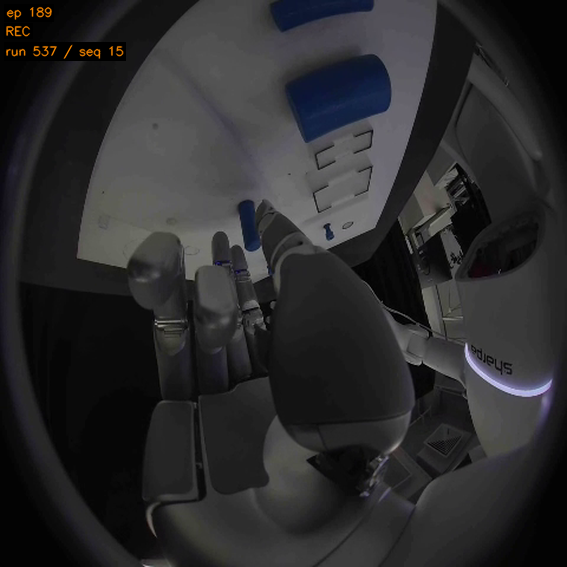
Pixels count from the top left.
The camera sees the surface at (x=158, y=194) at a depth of 0.09 m.
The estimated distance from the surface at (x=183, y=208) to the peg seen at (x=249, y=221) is 0.06 m.
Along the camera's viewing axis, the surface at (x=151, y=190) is 0.09 m out.
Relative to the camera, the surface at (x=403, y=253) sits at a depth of 1.15 m.
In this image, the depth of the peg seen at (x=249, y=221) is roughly 0.14 m.
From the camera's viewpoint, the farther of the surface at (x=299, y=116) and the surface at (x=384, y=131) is the surface at (x=384, y=131).
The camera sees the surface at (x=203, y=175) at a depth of 0.10 m.
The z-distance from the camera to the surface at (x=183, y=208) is 0.12 m.
